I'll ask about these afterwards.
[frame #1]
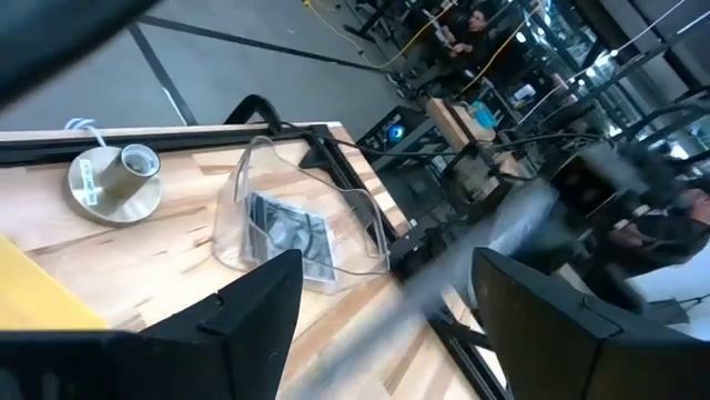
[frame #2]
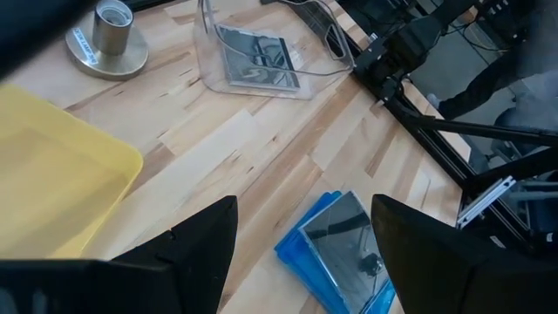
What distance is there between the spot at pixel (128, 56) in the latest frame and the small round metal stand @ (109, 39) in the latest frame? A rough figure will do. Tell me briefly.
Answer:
~4cm
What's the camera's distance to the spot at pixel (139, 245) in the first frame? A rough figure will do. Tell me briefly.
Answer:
Close to 42cm.
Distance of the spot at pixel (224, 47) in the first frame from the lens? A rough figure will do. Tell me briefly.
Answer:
242cm or so.
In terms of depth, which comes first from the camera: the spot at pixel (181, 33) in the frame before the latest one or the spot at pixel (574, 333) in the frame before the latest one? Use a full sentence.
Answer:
The spot at pixel (574, 333) in the frame before the latest one is nearer the lens.
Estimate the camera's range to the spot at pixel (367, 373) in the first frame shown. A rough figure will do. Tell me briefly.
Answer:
About 56cm.
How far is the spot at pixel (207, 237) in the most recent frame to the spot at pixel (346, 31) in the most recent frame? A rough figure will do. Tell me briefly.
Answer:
I get 78cm.
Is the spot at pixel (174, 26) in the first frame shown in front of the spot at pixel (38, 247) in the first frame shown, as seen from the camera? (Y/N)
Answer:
N
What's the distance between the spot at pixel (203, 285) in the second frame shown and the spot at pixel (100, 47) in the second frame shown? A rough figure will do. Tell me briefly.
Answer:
It's about 40cm.
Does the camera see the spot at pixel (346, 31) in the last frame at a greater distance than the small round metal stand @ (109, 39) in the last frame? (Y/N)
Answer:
Y
